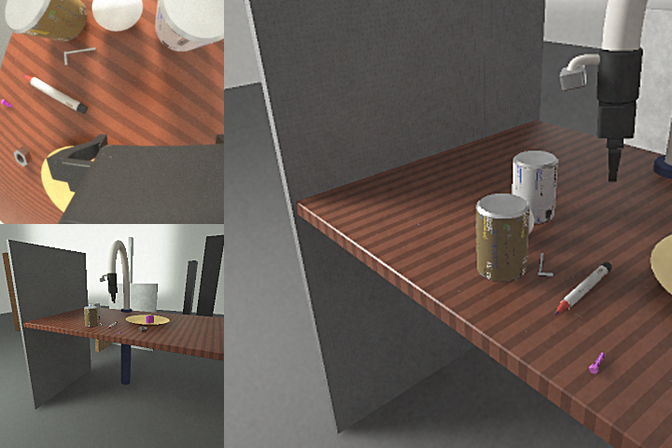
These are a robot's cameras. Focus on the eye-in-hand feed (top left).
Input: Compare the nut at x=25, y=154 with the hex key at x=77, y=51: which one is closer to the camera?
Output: hex key
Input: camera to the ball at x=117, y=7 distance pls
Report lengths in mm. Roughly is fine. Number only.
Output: 153
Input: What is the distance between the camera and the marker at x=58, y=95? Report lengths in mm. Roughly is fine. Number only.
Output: 259
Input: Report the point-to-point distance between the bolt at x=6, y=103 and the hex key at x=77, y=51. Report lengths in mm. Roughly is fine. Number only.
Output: 209
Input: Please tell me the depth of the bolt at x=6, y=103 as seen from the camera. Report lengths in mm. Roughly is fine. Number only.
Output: 307
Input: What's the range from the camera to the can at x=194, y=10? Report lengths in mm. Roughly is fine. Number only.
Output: 98
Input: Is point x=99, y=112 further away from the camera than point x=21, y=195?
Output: no
